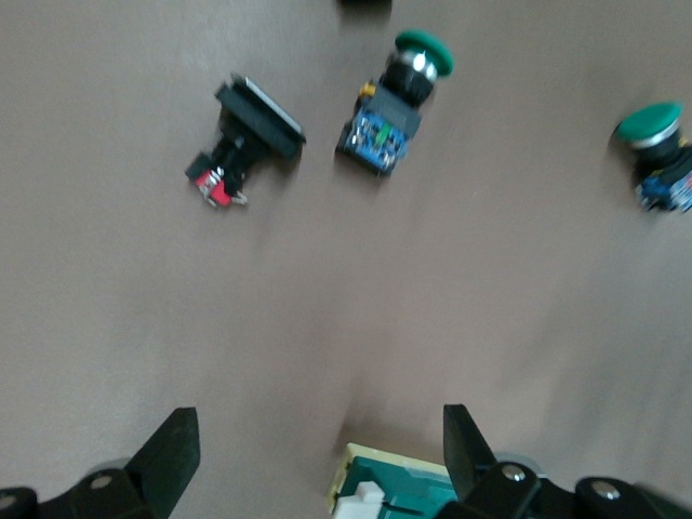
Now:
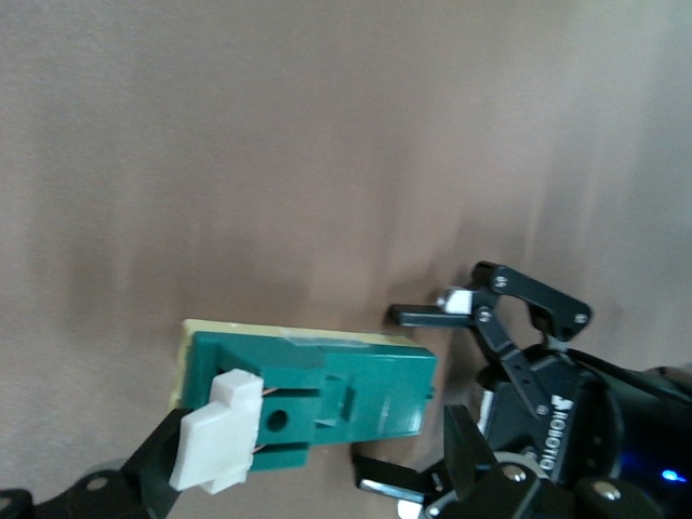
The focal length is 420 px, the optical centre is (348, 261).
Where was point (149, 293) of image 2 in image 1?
[332, 424]
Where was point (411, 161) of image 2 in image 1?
[506, 357]
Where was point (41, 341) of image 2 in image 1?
[275, 443]
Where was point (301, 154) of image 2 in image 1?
[434, 351]
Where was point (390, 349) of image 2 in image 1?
hidden
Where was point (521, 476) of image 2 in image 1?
on the gripper
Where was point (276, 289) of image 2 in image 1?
[403, 431]
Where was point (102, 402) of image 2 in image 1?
[294, 483]
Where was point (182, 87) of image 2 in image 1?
[375, 313]
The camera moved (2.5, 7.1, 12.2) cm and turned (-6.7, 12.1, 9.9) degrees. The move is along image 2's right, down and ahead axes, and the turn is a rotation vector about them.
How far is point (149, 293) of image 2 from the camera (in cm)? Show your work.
Match in image 1: (332, 424)
Lens distortion: small
With the camera's turn undone = (332, 424) rotated by (6.7, -12.1, -9.9) degrees = (268, 381)
Parallax in x = 268 - 149 = 119 px
Pixels from centre = 268 - 348 = -80 px
Depth = (focal length * move right - pixels from centre * move ahead) / parallax = (420 * 2.5 - (-80) * 12.2) / 119 = (1050 - (-976)) / 119 = 2026 / 119 = 17.0 cm
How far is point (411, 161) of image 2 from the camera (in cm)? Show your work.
Match in image 1: (506, 357)
Lens distortion: small
With the camera's turn undone = (506, 357) rotated by (6.7, -12.1, -9.9) degrees = (418, 284)
Parallax in y = 284 - 161 = 123 px
Pixels from centre = 284 - 261 = 23 px
Depth = (focal length * move down - pixels from centre * move ahead) / parallax = (420 * 7.1 - 23 * 12.2) / 123 = (2982 - 280.6) / 123 = 2701.4 / 123 = 22.0 cm
